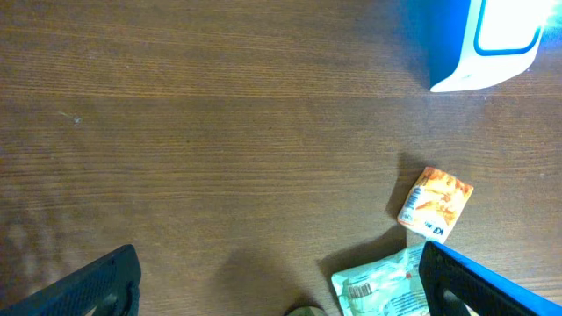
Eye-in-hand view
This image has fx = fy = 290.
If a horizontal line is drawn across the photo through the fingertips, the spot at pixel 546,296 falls below it.
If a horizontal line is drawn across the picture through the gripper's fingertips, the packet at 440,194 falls above it.
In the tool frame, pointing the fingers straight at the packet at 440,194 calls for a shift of 17.8cm to the right and 10.3cm down.
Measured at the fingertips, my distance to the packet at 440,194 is 28.5cm.
